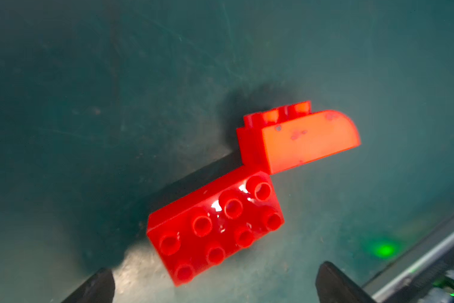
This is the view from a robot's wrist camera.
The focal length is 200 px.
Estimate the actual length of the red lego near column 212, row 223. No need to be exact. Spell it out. two inches
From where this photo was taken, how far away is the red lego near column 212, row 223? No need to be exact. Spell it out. four inches
